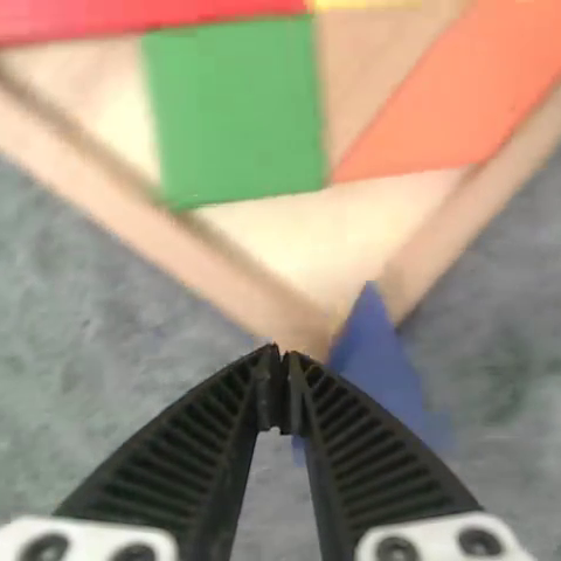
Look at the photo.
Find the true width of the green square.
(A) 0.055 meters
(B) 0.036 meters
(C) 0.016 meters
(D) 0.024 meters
B
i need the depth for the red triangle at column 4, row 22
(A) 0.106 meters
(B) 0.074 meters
A
